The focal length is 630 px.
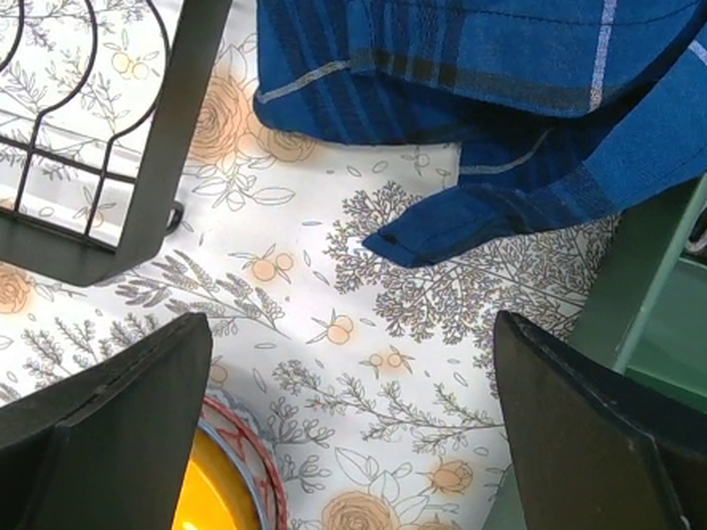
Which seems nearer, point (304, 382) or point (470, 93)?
point (470, 93)

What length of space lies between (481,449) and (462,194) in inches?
6.66

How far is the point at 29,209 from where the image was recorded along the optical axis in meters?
0.313

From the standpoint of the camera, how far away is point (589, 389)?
95 millimetres

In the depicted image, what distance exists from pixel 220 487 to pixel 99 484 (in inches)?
5.94

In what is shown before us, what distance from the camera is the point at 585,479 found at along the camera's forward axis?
9.1 centimetres

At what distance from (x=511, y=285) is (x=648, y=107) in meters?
0.137

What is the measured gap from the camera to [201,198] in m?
0.301

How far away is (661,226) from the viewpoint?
0.213 meters

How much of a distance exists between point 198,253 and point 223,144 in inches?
2.17

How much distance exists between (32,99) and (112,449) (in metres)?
0.264

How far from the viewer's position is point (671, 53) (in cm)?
16.7

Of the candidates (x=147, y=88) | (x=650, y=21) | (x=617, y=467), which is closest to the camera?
(x=617, y=467)

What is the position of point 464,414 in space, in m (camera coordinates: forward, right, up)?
(0.307, 0.054, -0.073)

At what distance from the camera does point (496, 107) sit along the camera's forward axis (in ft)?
0.771

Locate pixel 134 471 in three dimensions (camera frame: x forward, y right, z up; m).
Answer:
(0.101, -0.035, -0.033)

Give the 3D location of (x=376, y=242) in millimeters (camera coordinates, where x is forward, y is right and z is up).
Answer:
(201, 7, 7)

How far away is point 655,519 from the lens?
7.0cm

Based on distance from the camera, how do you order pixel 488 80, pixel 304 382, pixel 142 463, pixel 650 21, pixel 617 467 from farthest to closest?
pixel 304 382 → pixel 488 80 → pixel 650 21 → pixel 142 463 → pixel 617 467

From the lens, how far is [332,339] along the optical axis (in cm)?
30.8

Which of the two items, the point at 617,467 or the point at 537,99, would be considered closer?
the point at 617,467

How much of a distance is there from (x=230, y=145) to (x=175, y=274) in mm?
70
